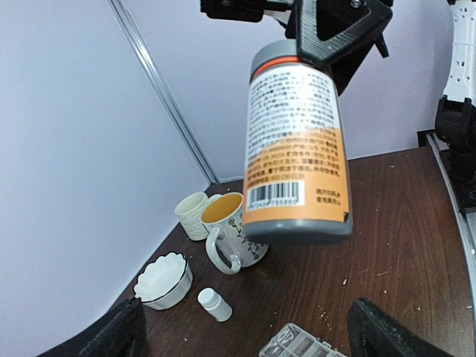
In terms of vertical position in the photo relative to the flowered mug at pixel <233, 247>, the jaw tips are further down.
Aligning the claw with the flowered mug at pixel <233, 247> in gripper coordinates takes 0.9 inches to the left and 7.2 inches down.
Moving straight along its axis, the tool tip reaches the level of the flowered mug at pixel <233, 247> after 10.9 inches.
